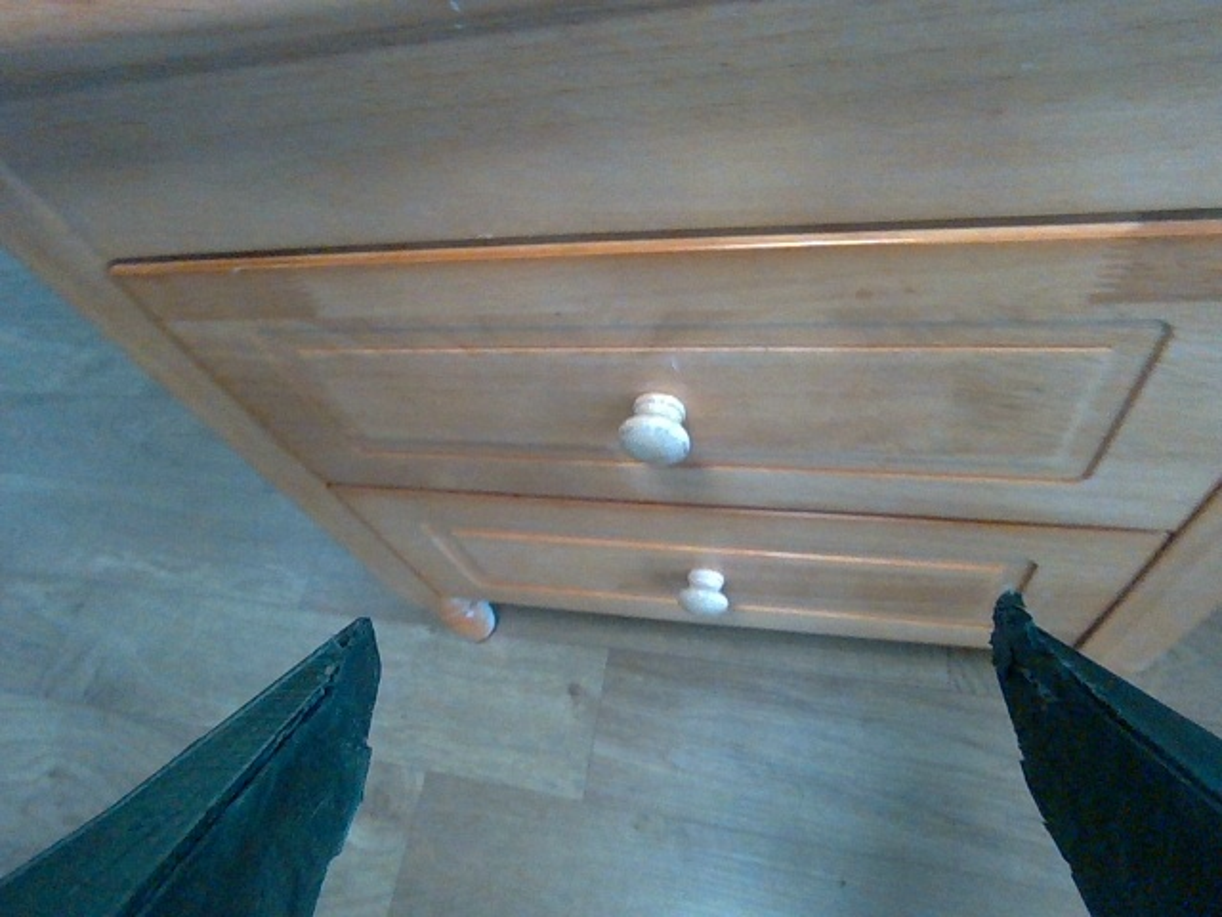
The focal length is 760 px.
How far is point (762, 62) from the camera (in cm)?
16.1
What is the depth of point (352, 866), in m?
0.53
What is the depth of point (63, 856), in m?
0.06
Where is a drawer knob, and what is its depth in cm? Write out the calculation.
Pixel: (655, 438)
Edge pixels: (654, 394), (654, 465)
Span in pixels = 465 - 394 = 71 px
Real span ≈ 2.6 cm
Distance = focal length × real span / span in pixels = 760 × 2.6 / 71 = 27.8 cm
